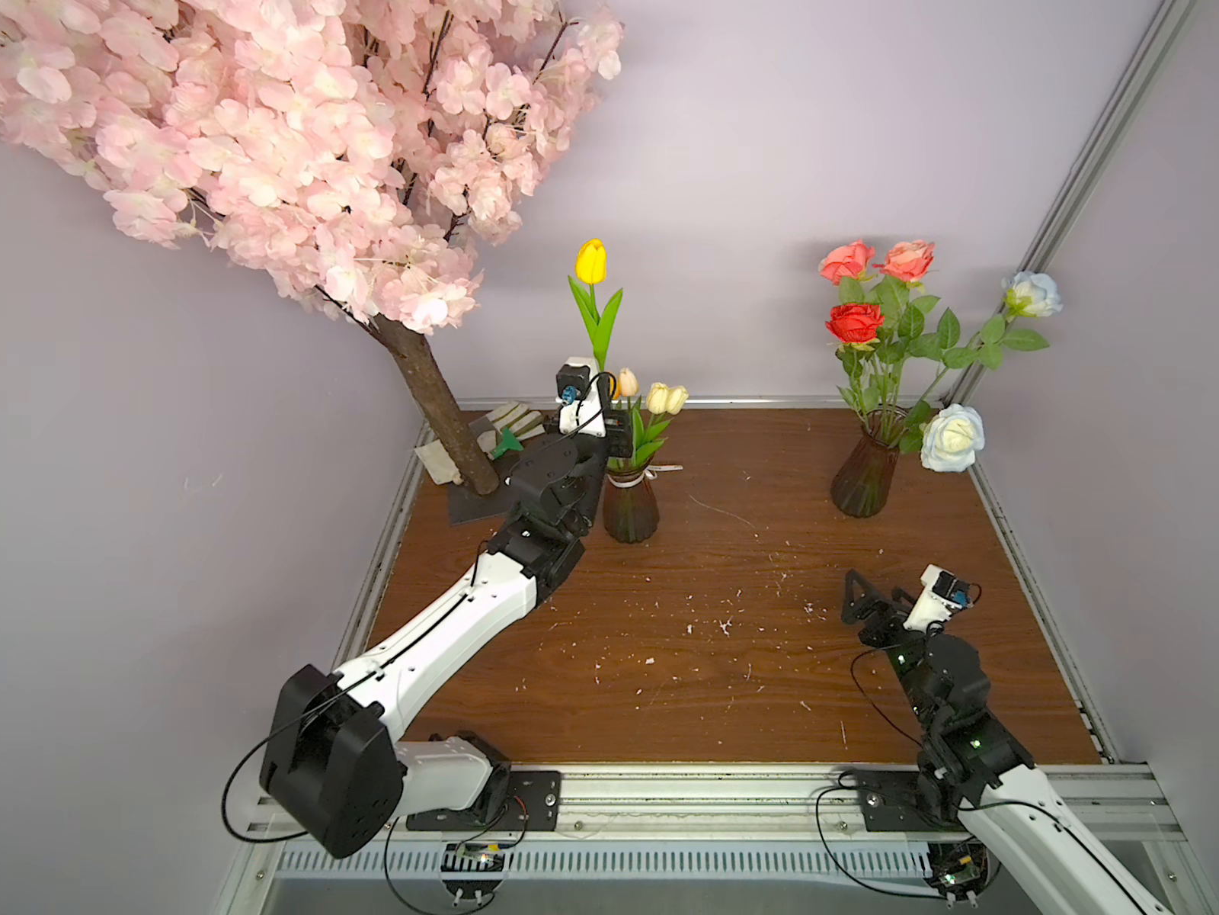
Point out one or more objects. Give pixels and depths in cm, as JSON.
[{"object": "red rose", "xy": [855, 326], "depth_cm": 79.2}, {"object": "white rose large", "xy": [948, 443], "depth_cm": 70.6}, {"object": "right purple glass vase", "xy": [863, 480], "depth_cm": 97.5}]
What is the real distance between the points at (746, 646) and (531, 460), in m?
0.531
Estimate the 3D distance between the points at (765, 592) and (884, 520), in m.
0.284
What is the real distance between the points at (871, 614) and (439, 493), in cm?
81.0
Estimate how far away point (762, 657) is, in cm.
87.7
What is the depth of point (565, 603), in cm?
93.7
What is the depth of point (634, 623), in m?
0.913
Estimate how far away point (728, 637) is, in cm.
89.7
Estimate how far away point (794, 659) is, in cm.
87.3
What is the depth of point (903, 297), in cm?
82.1
